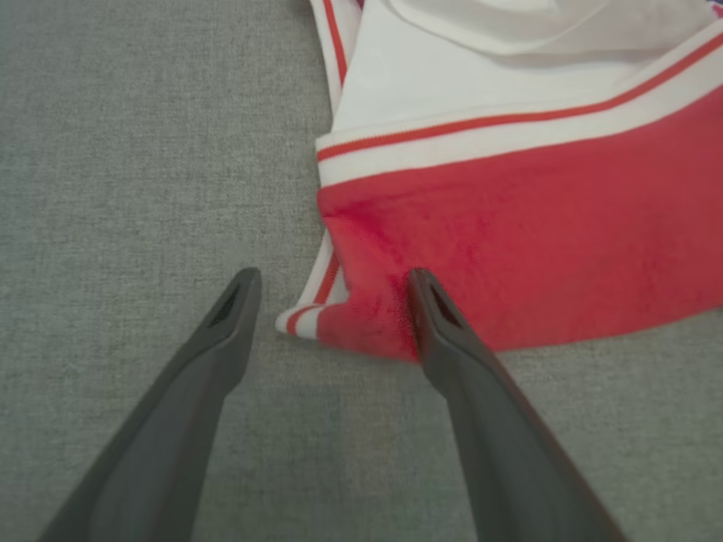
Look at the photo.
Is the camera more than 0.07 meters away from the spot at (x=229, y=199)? yep
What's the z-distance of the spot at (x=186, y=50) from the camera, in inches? The depth is 5.2 inches.
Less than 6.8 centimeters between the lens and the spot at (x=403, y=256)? nope
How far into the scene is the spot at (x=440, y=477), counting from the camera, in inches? I'd say 4.2 inches.
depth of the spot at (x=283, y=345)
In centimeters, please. I'd say 10.9 centimeters.
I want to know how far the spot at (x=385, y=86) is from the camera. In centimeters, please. It's about 12.6 centimeters away.
